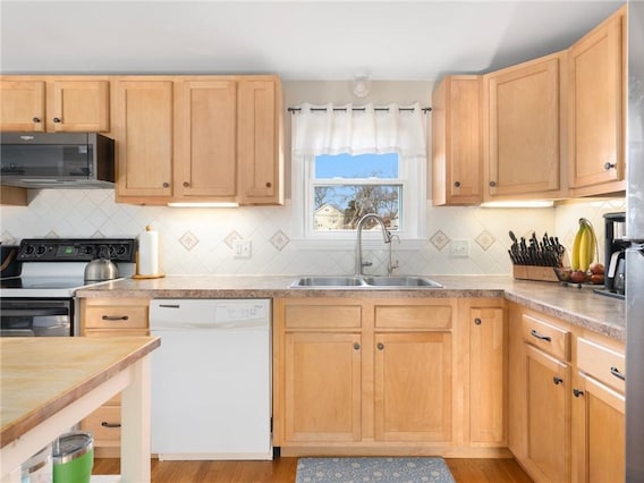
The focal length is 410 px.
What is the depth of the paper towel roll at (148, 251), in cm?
263.3
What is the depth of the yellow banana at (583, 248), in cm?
231.1
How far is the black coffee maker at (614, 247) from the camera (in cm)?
188.4
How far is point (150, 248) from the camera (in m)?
2.636
